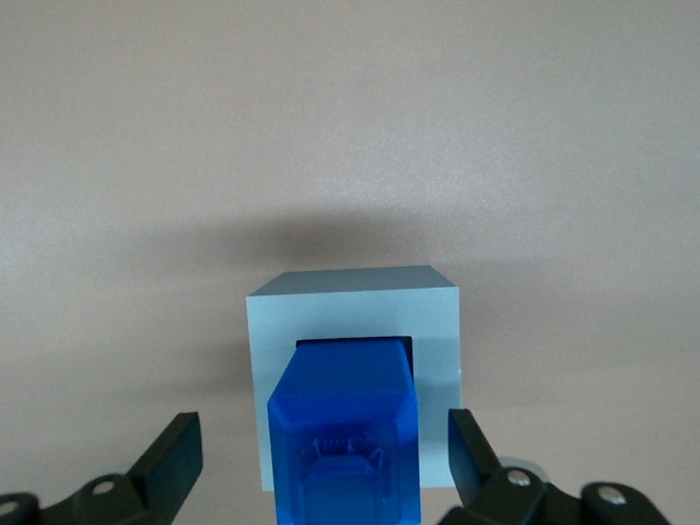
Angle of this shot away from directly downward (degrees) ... 6 deg
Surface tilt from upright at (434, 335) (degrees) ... 89 deg
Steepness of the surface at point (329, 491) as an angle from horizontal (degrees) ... 2 deg
